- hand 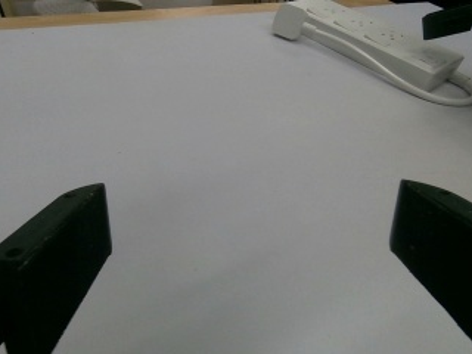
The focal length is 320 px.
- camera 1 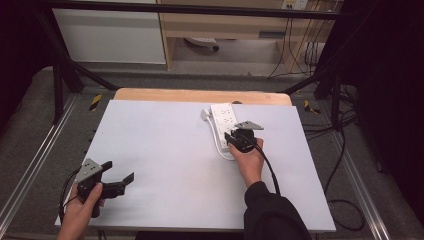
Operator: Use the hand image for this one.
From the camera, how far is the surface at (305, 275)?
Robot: 177 mm
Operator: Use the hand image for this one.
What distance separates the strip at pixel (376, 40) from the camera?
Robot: 379 mm
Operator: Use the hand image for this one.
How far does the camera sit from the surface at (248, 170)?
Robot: 230 mm
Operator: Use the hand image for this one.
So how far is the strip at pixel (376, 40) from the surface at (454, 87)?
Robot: 103 mm
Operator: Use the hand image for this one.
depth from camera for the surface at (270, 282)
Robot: 171 mm
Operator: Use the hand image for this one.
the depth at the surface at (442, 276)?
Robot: 83 mm
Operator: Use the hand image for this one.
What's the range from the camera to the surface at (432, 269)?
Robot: 86 mm
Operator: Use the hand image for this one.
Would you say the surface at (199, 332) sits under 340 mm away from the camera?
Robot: yes
